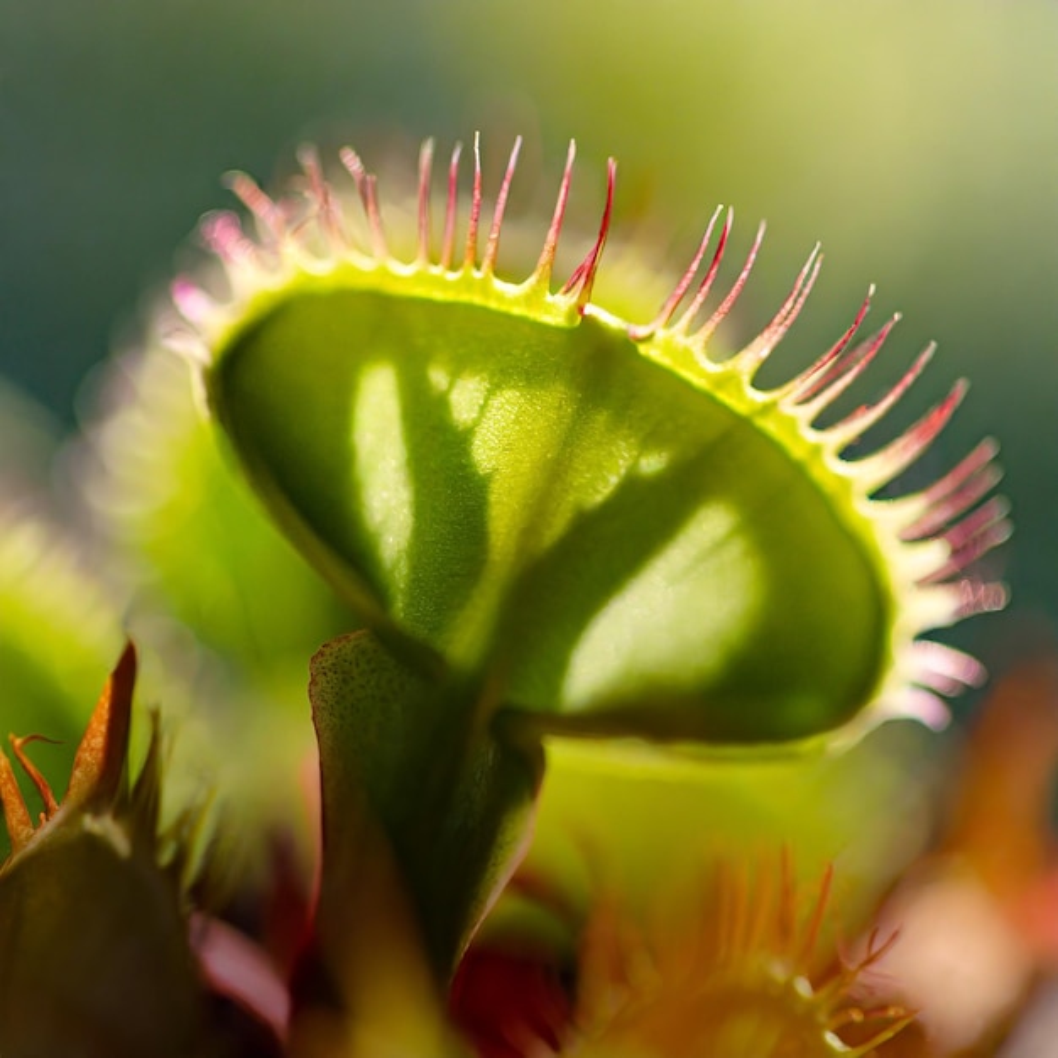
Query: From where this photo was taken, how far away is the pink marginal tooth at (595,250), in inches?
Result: 2.4 inches
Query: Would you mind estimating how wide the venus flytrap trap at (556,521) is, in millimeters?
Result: 27 millimeters
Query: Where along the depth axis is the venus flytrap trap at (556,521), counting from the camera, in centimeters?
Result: 6.5 centimeters
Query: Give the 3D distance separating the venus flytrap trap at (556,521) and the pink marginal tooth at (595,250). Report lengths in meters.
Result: 0.010 meters
